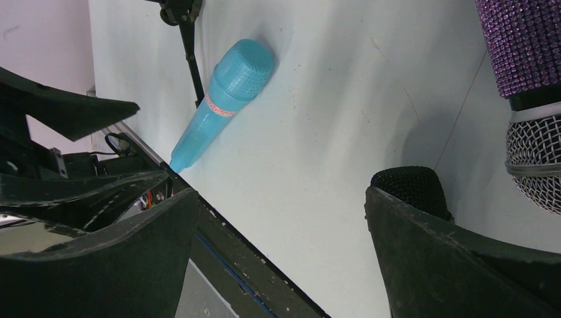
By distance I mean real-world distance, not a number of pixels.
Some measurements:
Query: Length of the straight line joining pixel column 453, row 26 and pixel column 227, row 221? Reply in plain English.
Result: I'd say 31.2 cm.
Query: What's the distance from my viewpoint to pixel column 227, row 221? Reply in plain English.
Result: 37.1 cm.
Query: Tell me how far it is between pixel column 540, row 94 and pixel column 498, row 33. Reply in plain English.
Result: The distance is about 3.2 cm.
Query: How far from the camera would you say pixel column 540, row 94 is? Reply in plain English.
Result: Close to 11.5 cm.
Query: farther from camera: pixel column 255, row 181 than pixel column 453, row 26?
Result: yes
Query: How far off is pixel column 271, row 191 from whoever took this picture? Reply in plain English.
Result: Roughly 29.8 cm.
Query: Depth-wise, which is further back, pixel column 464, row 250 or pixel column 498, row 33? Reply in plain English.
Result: That would be pixel column 498, row 33.
